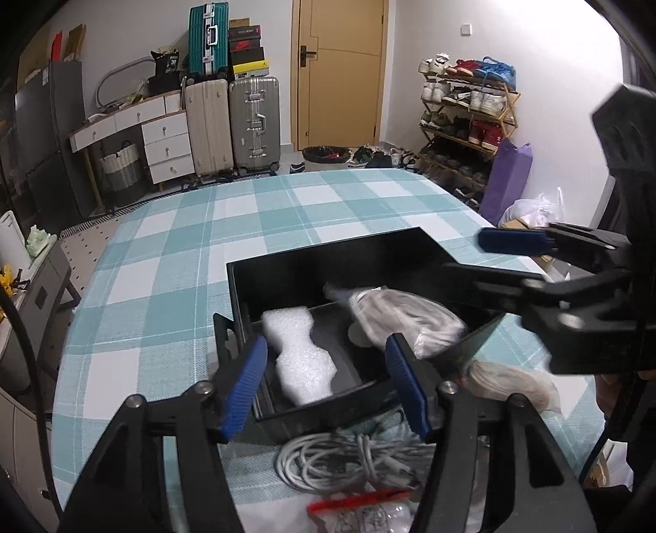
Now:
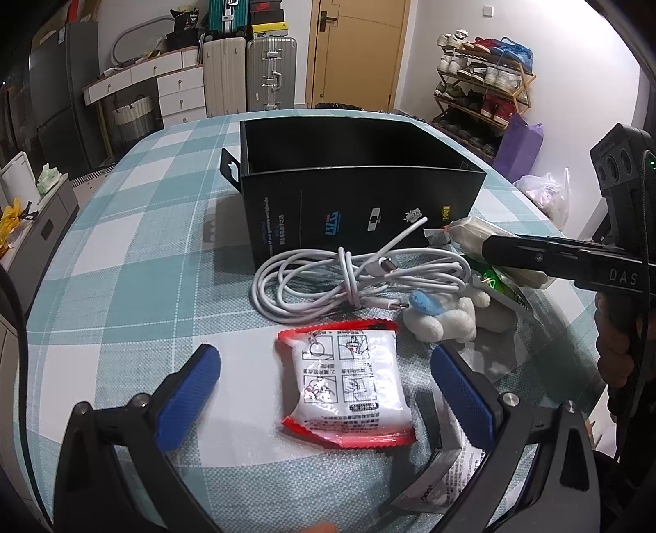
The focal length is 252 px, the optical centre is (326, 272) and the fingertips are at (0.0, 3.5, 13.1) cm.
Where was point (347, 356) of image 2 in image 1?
[370, 529]
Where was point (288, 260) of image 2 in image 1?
[309, 444]
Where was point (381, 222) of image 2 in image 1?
[398, 397]
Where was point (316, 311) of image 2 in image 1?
[340, 485]
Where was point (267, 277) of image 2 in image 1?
[291, 456]
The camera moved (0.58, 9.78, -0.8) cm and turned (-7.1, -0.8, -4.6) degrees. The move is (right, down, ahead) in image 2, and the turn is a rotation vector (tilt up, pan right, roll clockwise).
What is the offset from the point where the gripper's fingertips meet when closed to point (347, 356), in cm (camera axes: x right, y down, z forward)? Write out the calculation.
Same point in image 1: (370, 529)
Lens distortion: too large to triangulate
Depth by eye ~ 10.9 cm
Right of the camera ~ 0.9 cm
Down from the camera ~ 3.8 cm
Offset = (right, down, depth) - fingertips = (0.9, 3.8, 10.9) - (0.0, 3.5, 13.1) = (0.9, 0.3, -2.2) cm
Between the fingers? yes
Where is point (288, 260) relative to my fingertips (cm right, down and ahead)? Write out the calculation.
Same point in image 1: (309, 444)
Lens distortion: too large to triangulate
Depth by eye ~ 15.3 cm
Right of the camera = (x - centre x) * depth / focal length = (288 - 326) * 15.3 / 252 = -2.3 cm
Down from the camera = (y - centre y) * depth / focal length = (260 - 272) * 15.3 / 252 = -0.7 cm
Offset = (right, down, depth) - fingertips = (-2.3, -0.7, 15.3) - (0.0, 3.5, 13.1) = (-2.3, -4.2, 2.2) cm
Between the fingers? no
